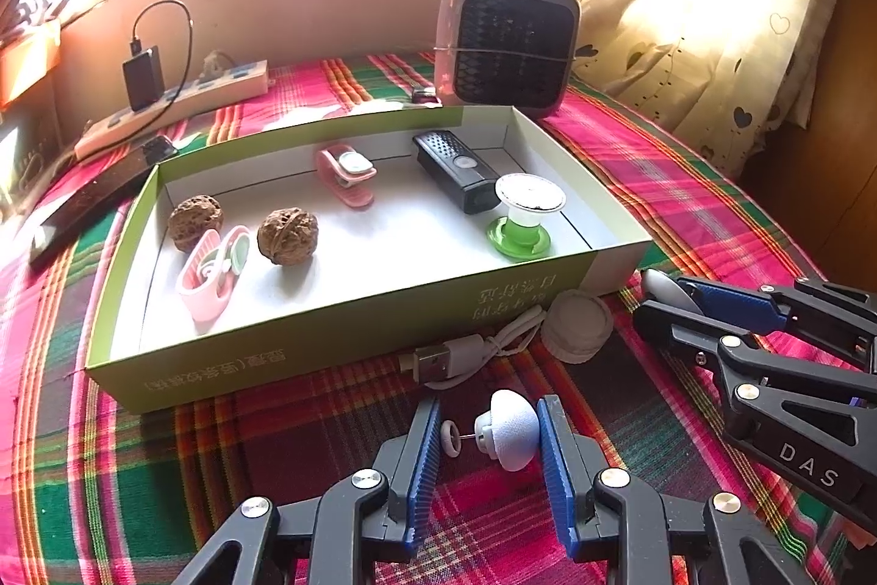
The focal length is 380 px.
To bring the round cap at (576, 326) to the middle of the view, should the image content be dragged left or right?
Left.
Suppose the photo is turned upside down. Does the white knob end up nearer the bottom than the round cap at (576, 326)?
No.
